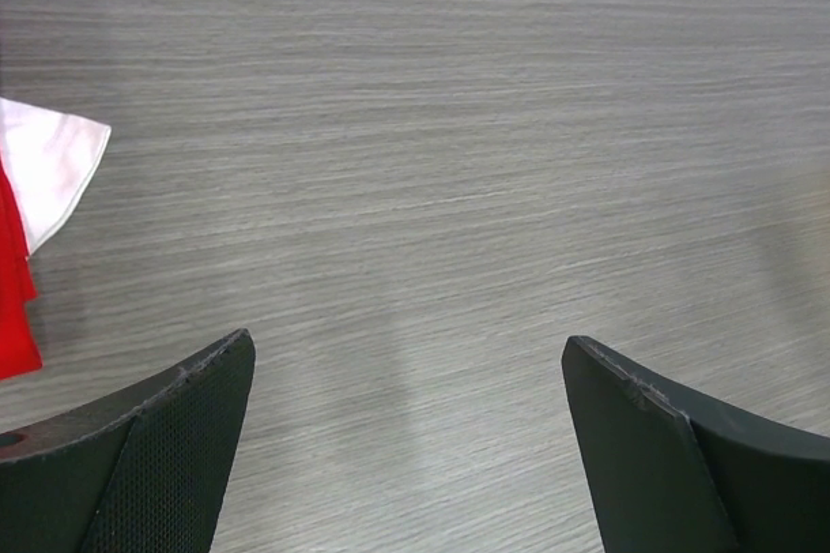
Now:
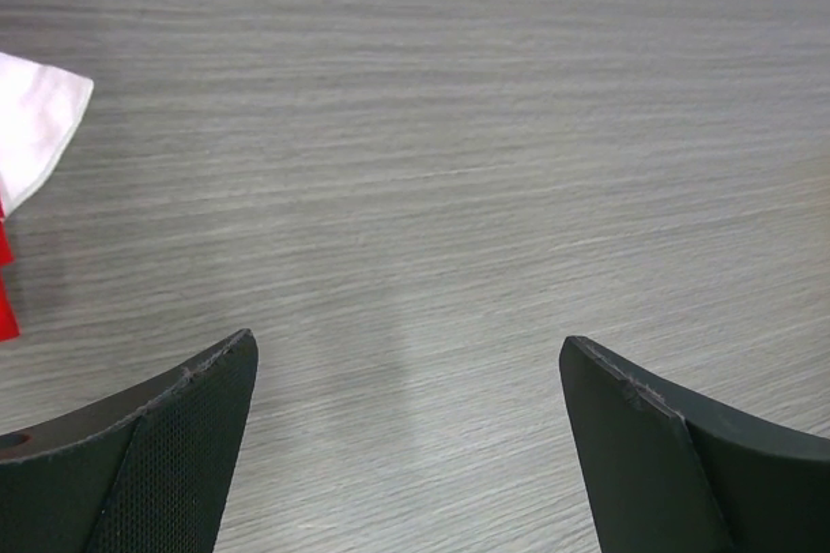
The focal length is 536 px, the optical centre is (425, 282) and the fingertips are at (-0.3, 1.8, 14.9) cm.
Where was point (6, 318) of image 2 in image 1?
[29, 350]
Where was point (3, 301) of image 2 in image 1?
[26, 335]
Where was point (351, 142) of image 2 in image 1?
[353, 175]
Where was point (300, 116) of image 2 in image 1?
[304, 152]
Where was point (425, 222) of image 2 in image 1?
[426, 249]
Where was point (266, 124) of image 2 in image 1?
[272, 161]
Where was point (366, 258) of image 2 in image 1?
[370, 285]
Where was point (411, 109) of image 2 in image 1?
[410, 142]
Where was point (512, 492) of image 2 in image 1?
[521, 511]
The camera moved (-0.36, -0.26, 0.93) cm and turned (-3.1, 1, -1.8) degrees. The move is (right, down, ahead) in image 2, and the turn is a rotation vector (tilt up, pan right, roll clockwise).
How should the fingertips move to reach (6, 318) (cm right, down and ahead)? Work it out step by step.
Same point in image 1: (29, 350)
Lens distortion: small
Corrected for the turn = (29, 350) rotated by (3.1, -1, 1.8) degrees = (15, 309)
Shift in x = 15 - 6 = 9 px, too small to triangulate
Depth by eye ≈ 19.0 cm
Right of the camera ≈ -15.1 cm
Down from the camera ≈ 1.3 cm
From the fingertips = (right, down, depth) - fingertips = (-15.1, 1.3, 19.0) - (-0.3, 1.8, 14.9) = (-14.8, -0.5, 4.1) cm
Would closing now pinch that exact spot? no
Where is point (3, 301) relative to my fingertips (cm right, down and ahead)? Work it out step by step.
Same point in image 1: (26, 335)
Lens distortion: small, but there's too little parallax to triangulate reliably
Depth by eye ≈ 18.8 cm
Right of the camera ≈ -15.0 cm
Down from the camera ≈ 0.7 cm
From the fingertips = (right, down, depth) - fingertips = (-15.0, 0.7, 18.8) - (-0.3, 1.8, 14.9) = (-14.7, -1.1, 3.9) cm
Would closing now pinch that exact spot? no
